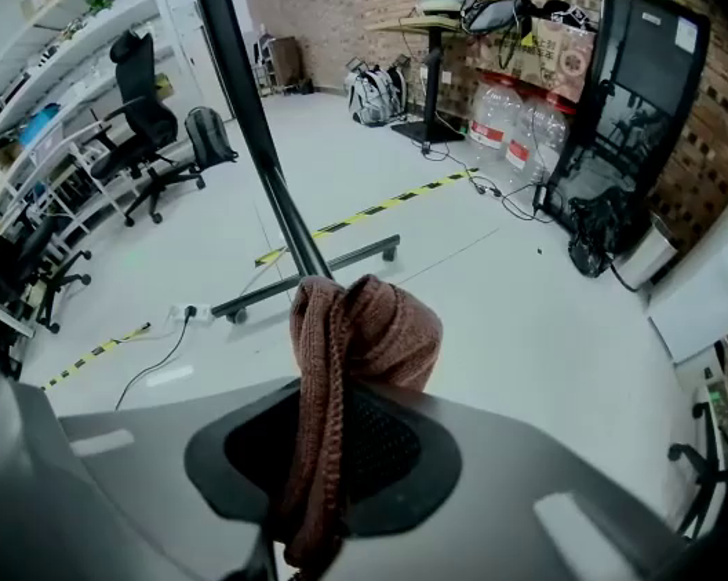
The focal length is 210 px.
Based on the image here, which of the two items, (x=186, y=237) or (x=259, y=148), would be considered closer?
(x=259, y=148)

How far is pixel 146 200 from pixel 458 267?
200.5 centimetres

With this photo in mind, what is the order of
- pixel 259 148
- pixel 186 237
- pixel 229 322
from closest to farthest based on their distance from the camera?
pixel 259 148 < pixel 229 322 < pixel 186 237

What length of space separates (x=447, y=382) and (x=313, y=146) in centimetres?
140.0

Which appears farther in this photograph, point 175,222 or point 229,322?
point 175,222

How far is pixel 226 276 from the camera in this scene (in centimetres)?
61.0

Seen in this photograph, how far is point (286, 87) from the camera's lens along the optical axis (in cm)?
240.7

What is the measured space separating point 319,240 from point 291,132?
1.32 meters

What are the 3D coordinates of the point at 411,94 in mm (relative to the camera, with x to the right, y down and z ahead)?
(456, -1581, 1309)

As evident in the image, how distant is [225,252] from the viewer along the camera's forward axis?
0.67 meters

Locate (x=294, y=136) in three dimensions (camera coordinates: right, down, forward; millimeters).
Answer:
(-485, -1152, 1266)

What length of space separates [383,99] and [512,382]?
172.7cm

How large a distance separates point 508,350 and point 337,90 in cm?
314.8

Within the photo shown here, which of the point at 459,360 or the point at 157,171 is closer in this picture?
the point at 459,360

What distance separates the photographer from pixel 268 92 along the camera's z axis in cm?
279.6

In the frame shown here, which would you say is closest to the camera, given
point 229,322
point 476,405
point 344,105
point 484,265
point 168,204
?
point 476,405

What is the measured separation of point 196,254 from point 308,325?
0.87m

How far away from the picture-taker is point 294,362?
47.2 cm

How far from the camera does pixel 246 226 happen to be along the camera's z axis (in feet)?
2.43

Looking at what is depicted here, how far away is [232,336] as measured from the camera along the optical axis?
49.8 centimetres

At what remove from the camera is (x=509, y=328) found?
50.9 centimetres

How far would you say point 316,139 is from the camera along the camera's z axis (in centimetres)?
118.8

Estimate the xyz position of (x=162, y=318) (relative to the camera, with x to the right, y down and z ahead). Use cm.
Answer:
(-67.5, 11.0, 50.9)
